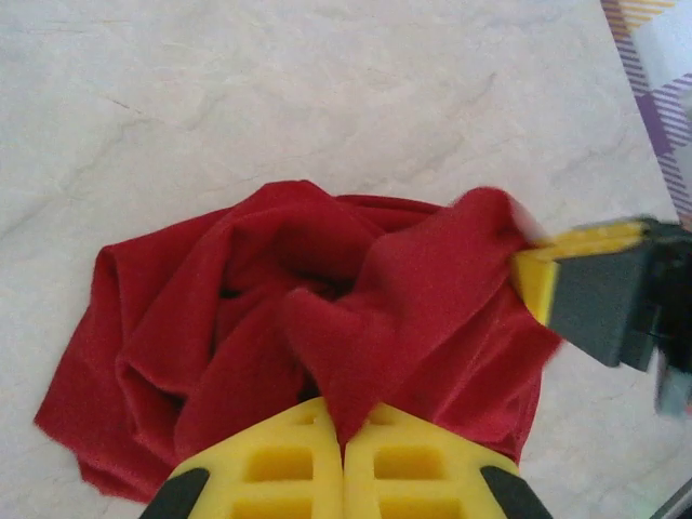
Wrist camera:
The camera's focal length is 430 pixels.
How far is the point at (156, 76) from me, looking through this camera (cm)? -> Approximately 28.2 centimeters.
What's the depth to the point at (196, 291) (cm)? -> Around 20.7 centimeters.
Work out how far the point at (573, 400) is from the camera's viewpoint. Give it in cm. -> That's 38.6 centimeters.
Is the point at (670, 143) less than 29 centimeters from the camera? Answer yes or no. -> no
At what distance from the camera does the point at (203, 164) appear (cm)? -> Estimated at 28.4 centimeters.
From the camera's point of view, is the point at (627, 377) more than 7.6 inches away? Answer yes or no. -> yes
